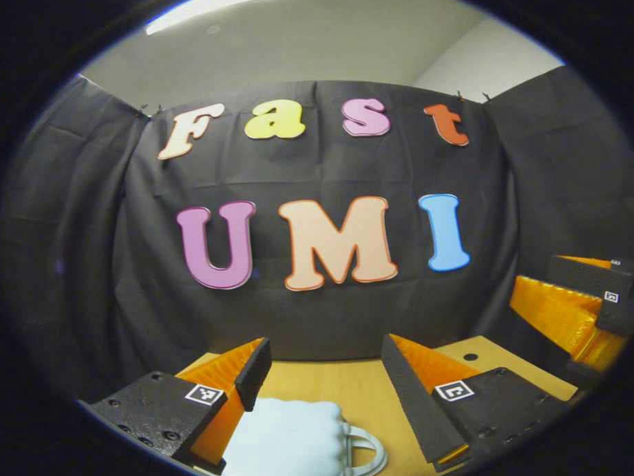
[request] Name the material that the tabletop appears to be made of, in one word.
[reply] Wood
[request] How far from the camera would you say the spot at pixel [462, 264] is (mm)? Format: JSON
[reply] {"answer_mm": 670}
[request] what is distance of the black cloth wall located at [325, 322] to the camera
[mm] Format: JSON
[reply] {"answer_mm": 676}
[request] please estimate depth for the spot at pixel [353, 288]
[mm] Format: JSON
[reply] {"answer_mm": 673}
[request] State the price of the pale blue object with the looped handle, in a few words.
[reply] Can't tell from the photo.
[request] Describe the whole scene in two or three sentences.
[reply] A fisheye view shows black and orange gripper fingers with square markers reaching over a light wooden table, where a pale blue object with a looped handle sits. Behind it, a black cloth backdrop displays colourful letters spelling "Fast UMI". Another black and orange gripper is partly visible at the right edge.
